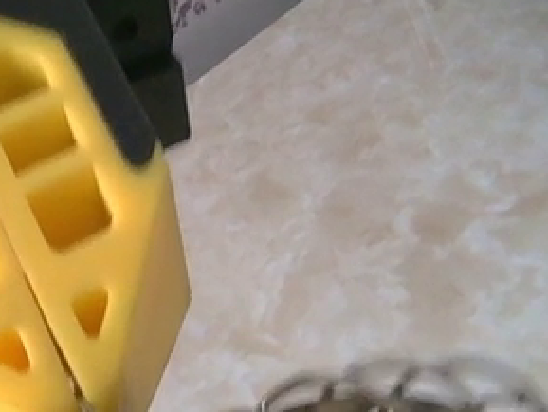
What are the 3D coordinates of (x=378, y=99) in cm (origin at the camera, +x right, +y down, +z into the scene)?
(8.3, -8.8, 63.3)

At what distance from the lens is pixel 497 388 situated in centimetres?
42.4

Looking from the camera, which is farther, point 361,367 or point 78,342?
point 361,367

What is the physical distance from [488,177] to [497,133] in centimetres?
4.1

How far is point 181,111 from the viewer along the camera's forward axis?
17.2 centimetres

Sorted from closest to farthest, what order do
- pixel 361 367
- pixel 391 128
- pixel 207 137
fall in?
pixel 361 367, pixel 391 128, pixel 207 137

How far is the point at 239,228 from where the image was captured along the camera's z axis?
597 mm

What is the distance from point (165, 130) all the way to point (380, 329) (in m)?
0.333

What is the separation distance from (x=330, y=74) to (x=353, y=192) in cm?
15.6

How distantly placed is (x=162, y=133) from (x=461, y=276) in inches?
13.53

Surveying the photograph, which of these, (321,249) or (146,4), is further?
(321,249)

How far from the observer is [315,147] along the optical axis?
24.58 inches

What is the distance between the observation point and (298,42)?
2.435ft

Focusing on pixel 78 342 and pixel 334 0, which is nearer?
pixel 78 342

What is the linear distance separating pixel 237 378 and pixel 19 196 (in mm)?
416

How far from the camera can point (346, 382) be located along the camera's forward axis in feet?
1.518

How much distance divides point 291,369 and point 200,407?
0.216ft

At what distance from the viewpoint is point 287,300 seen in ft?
1.725

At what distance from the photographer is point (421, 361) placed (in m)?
0.453

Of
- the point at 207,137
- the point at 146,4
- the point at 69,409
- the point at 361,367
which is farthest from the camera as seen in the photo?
the point at 207,137

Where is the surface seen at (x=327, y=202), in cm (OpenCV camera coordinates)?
(3.8, -0.3, 57.6)

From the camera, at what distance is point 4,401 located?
89 mm

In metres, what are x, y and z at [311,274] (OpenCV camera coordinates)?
(0.025, 0.047, 0.533)
